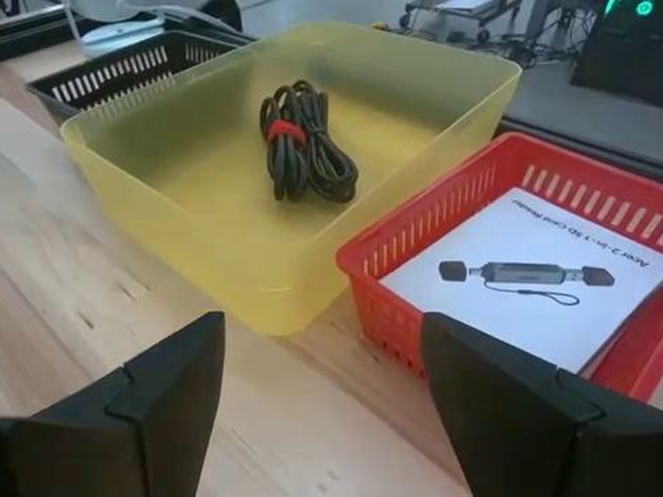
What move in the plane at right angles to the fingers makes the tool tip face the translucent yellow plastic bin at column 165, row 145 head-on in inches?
left 3.8, then up 0.5
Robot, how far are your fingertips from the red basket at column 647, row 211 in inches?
8.3
